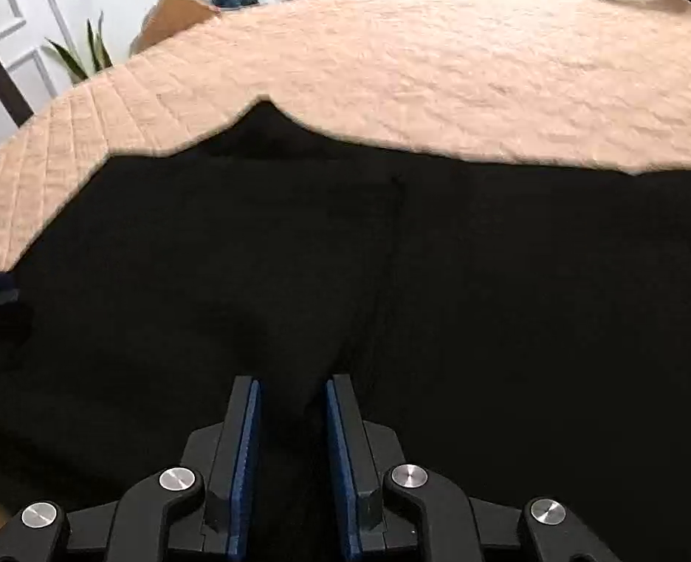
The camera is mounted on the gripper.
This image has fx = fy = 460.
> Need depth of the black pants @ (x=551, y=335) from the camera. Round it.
around 12 cm
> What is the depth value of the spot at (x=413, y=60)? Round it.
around 32 cm
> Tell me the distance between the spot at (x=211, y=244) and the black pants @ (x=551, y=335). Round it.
around 12 cm
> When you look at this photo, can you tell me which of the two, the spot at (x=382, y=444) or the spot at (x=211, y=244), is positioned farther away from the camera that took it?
the spot at (x=211, y=244)
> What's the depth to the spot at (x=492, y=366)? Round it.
around 12 cm
